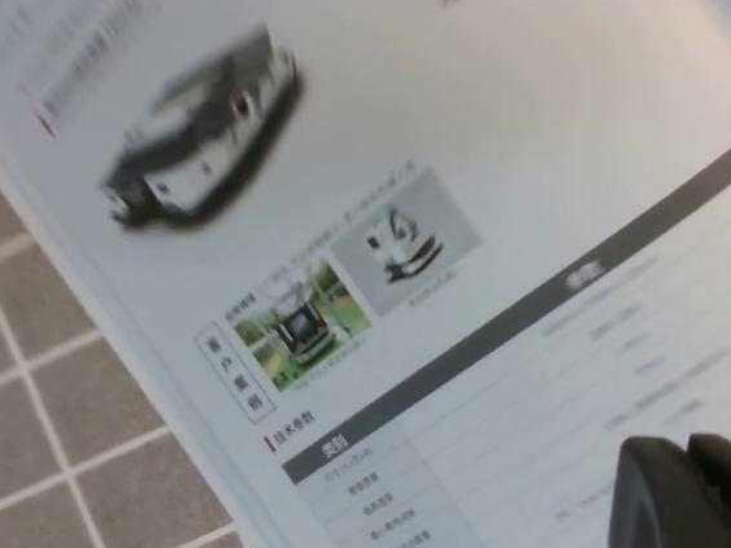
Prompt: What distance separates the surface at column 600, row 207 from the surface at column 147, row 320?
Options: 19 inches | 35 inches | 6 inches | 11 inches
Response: 6 inches

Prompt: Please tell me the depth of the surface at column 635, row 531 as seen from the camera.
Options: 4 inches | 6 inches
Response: 4 inches

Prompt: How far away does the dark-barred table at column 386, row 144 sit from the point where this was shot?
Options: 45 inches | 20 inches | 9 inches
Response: 9 inches

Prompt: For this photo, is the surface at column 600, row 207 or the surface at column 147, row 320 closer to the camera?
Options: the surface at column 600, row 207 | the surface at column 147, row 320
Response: the surface at column 600, row 207

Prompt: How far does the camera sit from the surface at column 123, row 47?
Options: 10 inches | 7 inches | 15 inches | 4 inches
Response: 10 inches

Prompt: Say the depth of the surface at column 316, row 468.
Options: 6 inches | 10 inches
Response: 10 inches

